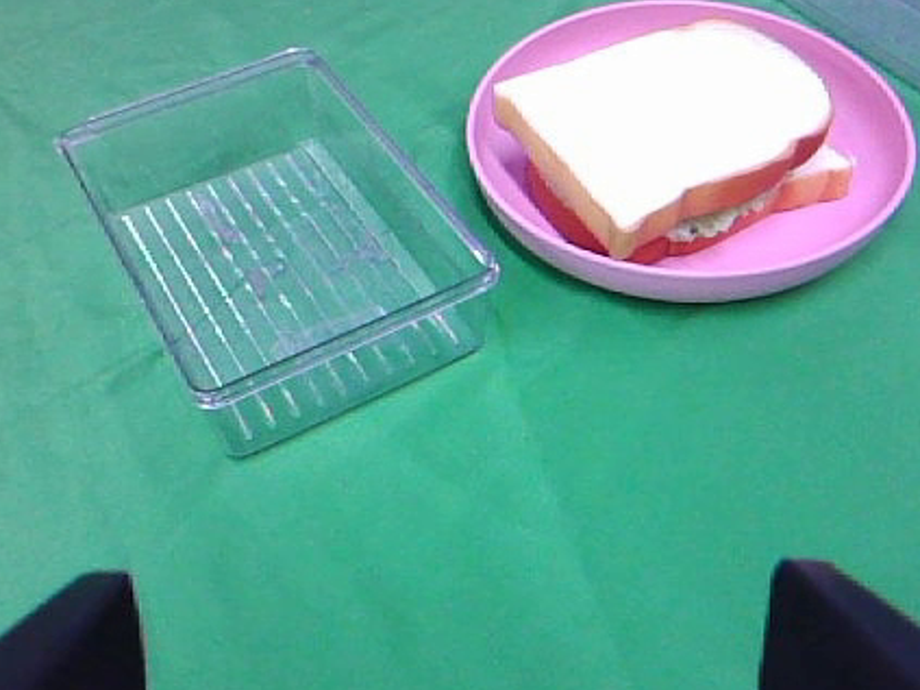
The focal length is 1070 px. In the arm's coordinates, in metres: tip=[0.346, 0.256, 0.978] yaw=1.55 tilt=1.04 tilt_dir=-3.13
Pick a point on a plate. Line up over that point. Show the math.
Plate: at (788, 249)
Going straight down, the gripper lands: below the image
Offset right in the image ≈ 0.152 m
Offset up in the image ≈ 0.299 m
Image right, in the arm's axes = (cos(yaw), sin(yaw)) = (cos(1.55), sin(1.55)) = (0.021, 1.000)
Image up, in the arm's axes = (-sin(yaw), cos(yaw)) = (-1.000, 0.021)
Move = offset right * image right + offset up * image up = 0.152 * (0.021, 1.000) + 0.299 * (-1.000, 0.021) = (-0.296, 0.158) m
Goal = tip + move = (0.346, 0.256) + (-0.296, 0.158) = (0.050, 0.414) m
Length of the move = sqrt((-0.296)^2 + 0.158^2) = 0.336 m
Lined up before moving (within 0.02 m)? 0.336 >= 0.02, so no
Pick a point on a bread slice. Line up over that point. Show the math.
Bread slice: at (662, 129)
Going straight down, the gripper lands: below the image
Offset right in the image ≈ 0.092 m
Offset up in the image ≈ 0.334 m
Image right, in the arm's axes = (cos(yaw), sin(yaw)) = (cos(1.55), sin(1.55)) = (0.021, 1.000)
Image up, in the arm's axes = (-sin(yaw), cos(yaw)) = (-1.000, 0.021)
Move = offset right * image right + offset up * image up = 0.092 * (0.021, 1.000) + 0.334 * (-1.000, 0.021) = (-0.332, 0.099) m
Goal = tip + move = (0.346, 0.256) + (-0.332, 0.099) = (0.014, 0.355) m
Length of the move = sqrt((-0.332)^2 + 0.099^2) = 0.346 m
Lined up before moving (within 0.02 m)? 0.346 >= 0.02, so no
